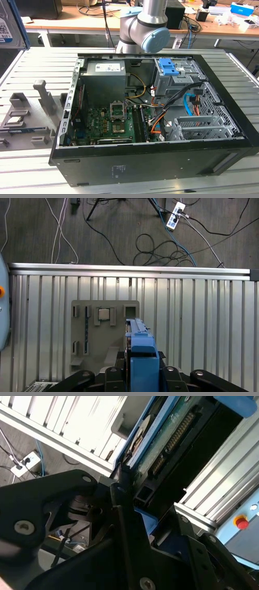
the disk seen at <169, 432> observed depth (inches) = 4.6
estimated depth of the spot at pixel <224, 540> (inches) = 22.9
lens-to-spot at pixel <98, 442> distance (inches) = 19.2
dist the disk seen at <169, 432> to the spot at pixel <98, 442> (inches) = 15.5
